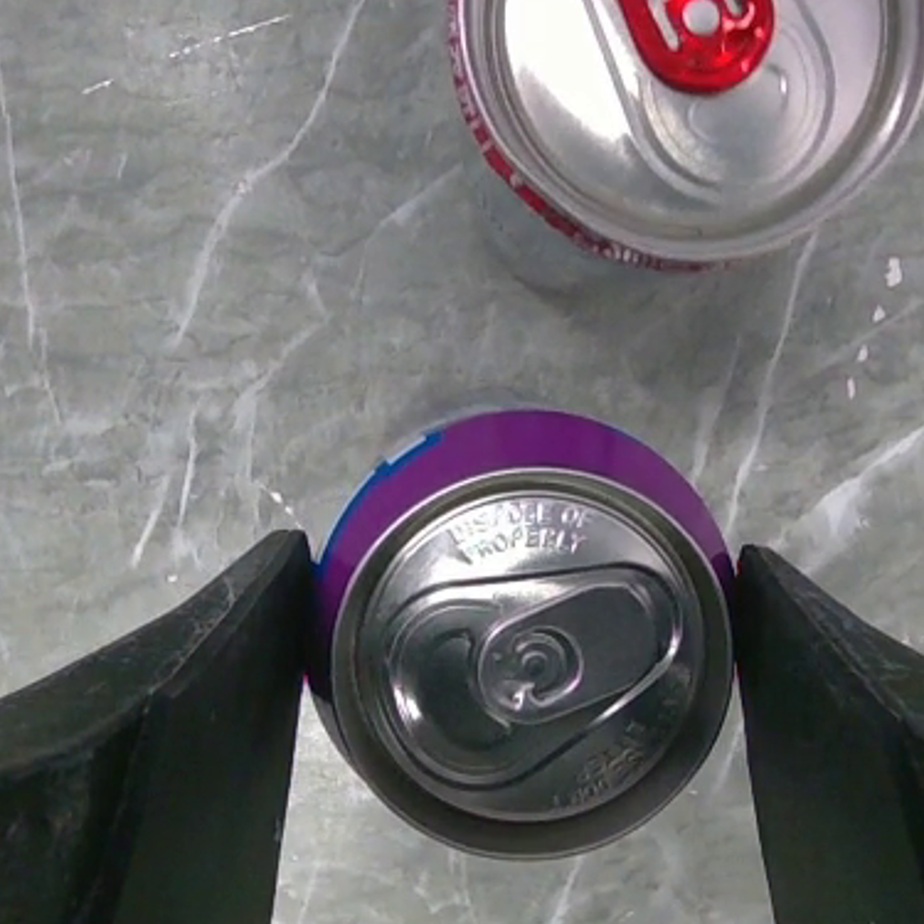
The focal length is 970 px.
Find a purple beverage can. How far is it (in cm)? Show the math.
Location: (521, 659)
Edges: (522, 410), (522, 856)
Span in the image = 856 - 410 = 446 px
True span ≈ 6.0 cm
Depth = focal length · true span / span in the image = 970 · 6.0 / 446 = 13.0 cm
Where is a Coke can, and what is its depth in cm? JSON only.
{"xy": [688, 40], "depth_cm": 10.1}
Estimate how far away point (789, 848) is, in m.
0.11
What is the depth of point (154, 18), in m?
0.22
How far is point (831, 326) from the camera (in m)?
0.24
